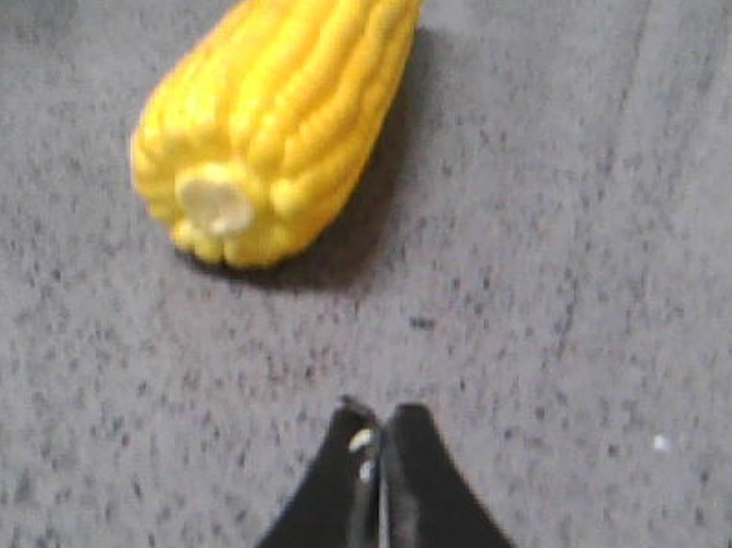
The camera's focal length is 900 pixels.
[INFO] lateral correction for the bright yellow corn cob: 1.1 inches to the left.
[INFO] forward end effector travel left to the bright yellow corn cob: 3.5 inches.
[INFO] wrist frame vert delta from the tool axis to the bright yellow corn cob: 0.8 inches up.
